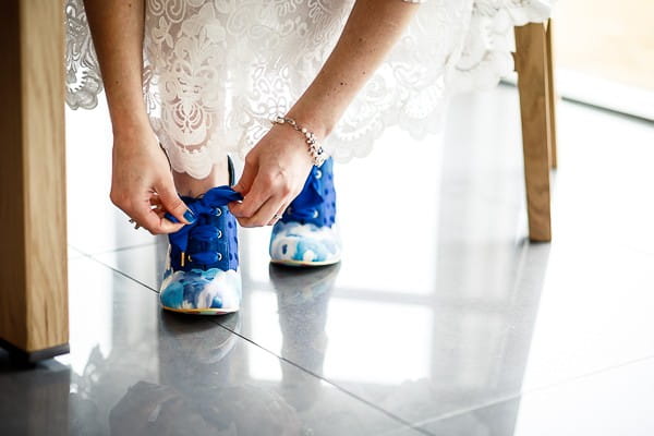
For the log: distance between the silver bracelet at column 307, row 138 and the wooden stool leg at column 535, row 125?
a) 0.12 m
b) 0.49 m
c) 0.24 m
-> b)
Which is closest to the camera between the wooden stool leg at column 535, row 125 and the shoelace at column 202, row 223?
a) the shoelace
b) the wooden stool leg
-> a)
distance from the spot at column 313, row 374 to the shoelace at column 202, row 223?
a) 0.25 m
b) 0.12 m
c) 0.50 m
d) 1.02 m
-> a)
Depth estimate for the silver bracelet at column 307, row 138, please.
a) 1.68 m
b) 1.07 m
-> a)
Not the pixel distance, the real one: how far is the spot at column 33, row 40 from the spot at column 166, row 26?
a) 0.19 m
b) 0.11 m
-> a)
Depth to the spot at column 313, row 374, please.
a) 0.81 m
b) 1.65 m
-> b)
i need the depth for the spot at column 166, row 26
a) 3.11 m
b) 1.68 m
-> b)
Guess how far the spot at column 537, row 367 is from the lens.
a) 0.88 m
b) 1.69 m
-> b)
